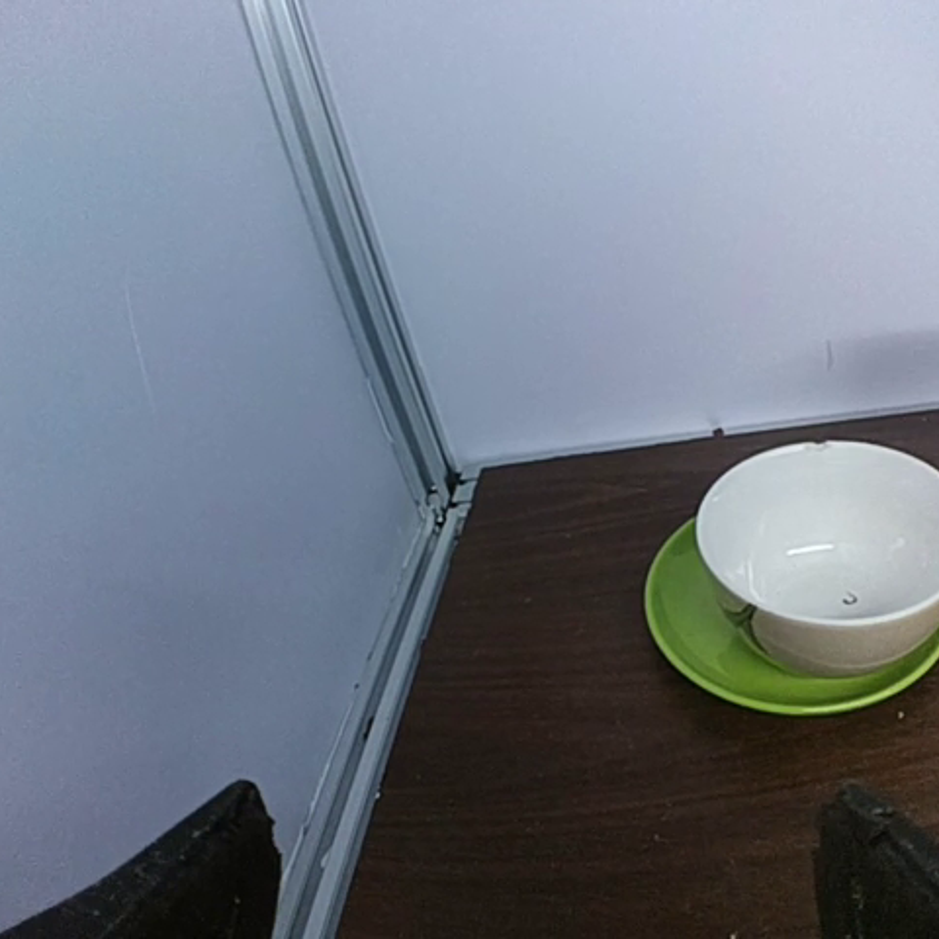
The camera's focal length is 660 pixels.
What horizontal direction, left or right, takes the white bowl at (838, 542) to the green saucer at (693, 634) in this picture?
left
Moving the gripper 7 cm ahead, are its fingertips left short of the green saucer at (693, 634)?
yes
